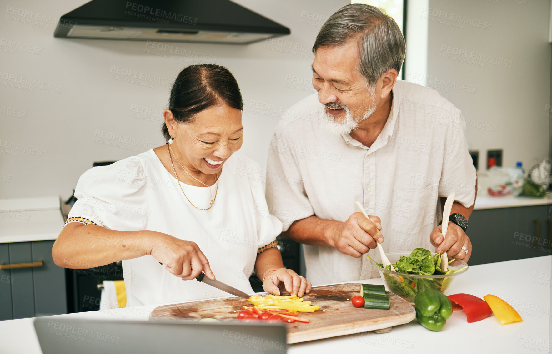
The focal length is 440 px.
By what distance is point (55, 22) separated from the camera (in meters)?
2.38

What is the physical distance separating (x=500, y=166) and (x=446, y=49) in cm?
98

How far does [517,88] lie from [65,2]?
3104 mm

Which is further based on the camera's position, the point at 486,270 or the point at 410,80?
the point at 410,80

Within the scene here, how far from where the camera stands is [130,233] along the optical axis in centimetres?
107

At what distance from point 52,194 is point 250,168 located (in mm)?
1595

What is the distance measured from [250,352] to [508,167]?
3.41 m

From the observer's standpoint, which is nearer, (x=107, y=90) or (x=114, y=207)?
(x=114, y=207)

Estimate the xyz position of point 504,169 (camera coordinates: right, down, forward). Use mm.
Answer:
(1656, -53, 3223)

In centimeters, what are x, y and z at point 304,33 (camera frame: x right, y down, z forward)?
(18, -93, 288)

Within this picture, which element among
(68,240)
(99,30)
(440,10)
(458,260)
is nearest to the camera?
(68,240)

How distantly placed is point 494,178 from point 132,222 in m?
2.79

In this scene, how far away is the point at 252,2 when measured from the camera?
274 cm

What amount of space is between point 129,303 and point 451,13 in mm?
2956

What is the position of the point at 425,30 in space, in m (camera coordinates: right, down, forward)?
(1.06, -1.04, 3.15)

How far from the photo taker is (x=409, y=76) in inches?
131

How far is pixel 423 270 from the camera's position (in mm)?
1131

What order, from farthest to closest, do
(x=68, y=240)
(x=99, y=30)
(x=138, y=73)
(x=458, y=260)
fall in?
(x=138, y=73), (x=99, y=30), (x=458, y=260), (x=68, y=240)

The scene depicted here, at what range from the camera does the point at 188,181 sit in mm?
1310

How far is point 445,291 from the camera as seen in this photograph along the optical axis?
1.15m

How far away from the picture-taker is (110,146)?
2.58 m

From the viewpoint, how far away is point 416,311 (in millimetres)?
1057

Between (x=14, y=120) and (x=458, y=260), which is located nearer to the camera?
(x=458, y=260)
